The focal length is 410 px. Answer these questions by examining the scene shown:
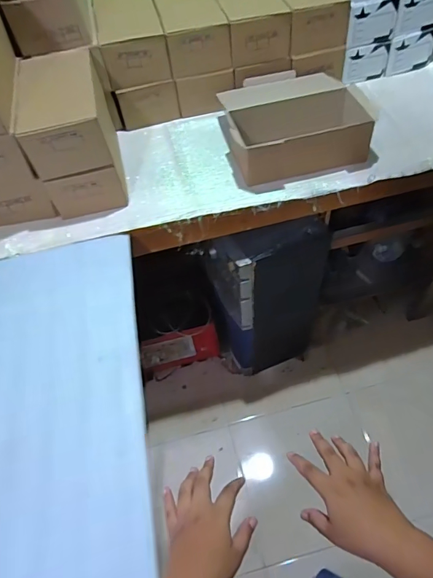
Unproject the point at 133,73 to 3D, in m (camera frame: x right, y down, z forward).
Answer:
(-0.186, -0.487, 0.963)

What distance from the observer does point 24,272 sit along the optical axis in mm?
789

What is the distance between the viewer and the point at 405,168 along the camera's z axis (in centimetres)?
87.5

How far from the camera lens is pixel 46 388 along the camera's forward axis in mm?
633

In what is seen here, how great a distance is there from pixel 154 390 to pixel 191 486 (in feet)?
3.17

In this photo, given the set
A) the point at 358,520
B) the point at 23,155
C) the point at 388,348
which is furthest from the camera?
the point at 388,348

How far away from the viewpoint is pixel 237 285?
3.299ft

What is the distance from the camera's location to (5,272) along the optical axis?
79.7 centimetres

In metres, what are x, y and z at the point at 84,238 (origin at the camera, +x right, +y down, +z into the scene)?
(-0.262, -0.099, 0.839)

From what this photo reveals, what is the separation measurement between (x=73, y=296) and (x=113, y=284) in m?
0.07

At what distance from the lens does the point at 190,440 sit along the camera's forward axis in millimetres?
1313

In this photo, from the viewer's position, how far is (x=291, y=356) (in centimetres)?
136.7

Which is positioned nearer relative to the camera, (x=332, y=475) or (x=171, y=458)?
(x=332, y=475)

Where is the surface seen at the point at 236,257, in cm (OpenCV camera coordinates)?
(4.8, -7.2, 96.0)

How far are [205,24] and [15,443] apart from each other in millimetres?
893

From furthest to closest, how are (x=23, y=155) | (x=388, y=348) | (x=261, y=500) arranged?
(x=388, y=348), (x=261, y=500), (x=23, y=155)

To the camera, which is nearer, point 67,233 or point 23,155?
point 23,155

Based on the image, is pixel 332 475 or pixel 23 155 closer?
pixel 332 475

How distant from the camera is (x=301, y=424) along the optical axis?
4.360 feet

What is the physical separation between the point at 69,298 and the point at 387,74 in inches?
38.57

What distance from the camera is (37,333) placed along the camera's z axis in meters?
0.70

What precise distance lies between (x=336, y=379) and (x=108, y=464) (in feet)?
3.26

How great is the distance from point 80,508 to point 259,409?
35.95 inches
